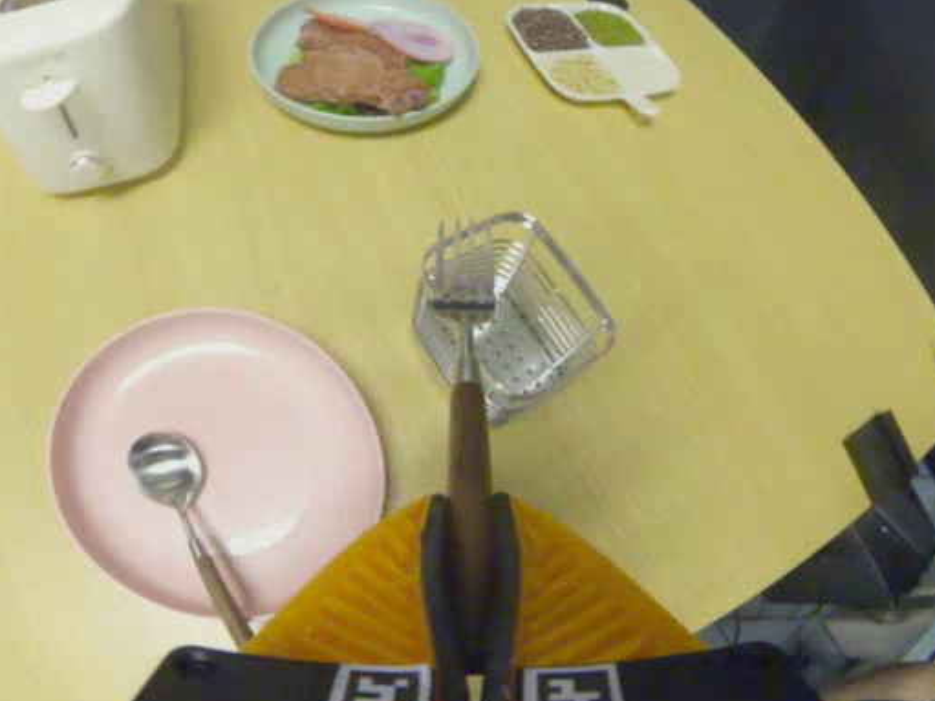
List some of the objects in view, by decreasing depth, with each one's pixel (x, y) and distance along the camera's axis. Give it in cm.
1. white divided tray: [630, 75]; 55.8 cm
2. cooked meat: [344, 75]; 45.0 cm
3. metal wire basket: [548, 324]; 37.6 cm
4. pink plate: [288, 443]; 33.0 cm
5. silver spoon: [167, 467]; 29.9 cm

